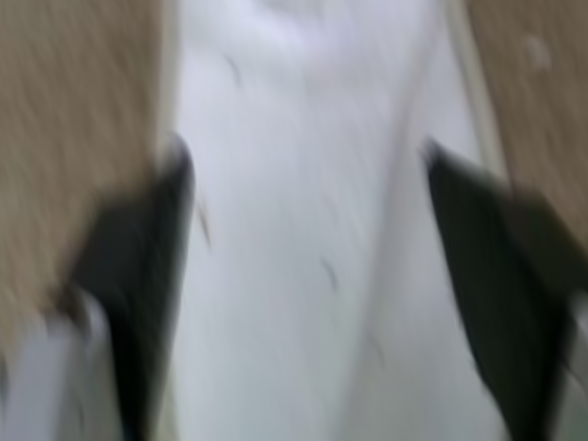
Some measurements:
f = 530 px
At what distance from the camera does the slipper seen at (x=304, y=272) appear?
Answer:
I'd say 172 millimeters.
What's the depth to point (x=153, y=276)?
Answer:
Estimated at 94 millimeters.
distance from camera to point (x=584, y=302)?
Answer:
Roughly 83 millimeters from the viewpoint.
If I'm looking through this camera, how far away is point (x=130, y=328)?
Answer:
Roughly 82 millimeters from the viewpoint.
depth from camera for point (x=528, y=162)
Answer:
Maybe 173 millimeters.
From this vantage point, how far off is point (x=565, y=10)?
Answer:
About 176 millimeters.
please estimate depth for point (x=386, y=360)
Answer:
Its depth is about 168 millimeters.
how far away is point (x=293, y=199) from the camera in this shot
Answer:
Its depth is about 175 millimeters.
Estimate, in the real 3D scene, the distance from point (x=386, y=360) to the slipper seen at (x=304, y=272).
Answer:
About 33 millimeters, straight-line.
